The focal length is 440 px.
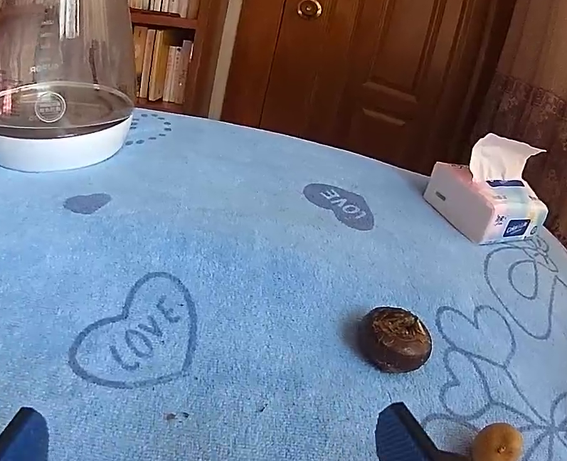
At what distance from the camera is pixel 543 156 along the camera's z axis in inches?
37.44

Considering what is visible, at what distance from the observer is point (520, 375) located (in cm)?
25.1

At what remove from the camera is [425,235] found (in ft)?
1.25

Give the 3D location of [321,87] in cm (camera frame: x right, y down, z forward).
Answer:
(13.2, -45.4, 134.4)

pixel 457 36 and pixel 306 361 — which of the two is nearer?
pixel 306 361

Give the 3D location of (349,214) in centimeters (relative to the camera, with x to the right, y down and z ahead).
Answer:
(5.7, -1.4, 37.6)

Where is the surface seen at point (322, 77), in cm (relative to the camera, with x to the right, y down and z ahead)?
(13.5, -48.4, 133.1)

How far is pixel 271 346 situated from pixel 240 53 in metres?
1.26

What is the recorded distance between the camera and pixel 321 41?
4.204 feet

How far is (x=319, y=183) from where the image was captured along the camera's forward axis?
0.42 m

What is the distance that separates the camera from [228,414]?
0.18m

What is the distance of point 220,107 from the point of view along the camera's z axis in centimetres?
139.0

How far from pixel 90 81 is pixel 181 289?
0.20m

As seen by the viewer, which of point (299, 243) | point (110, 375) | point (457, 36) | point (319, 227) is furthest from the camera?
point (457, 36)

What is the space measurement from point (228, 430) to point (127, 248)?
0.13 m

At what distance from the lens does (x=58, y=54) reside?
0.30 m

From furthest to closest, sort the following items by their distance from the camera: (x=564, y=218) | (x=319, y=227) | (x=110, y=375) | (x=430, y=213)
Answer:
(x=564, y=218) > (x=430, y=213) > (x=319, y=227) > (x=110, y=375)

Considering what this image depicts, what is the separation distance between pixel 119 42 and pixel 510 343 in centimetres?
38.8

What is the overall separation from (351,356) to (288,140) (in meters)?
0.32

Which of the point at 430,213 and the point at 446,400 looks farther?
the point at 430,213

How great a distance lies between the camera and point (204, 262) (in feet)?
0.85

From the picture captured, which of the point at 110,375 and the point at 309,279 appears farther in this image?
the point at 309,279

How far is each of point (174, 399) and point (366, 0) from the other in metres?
1.34
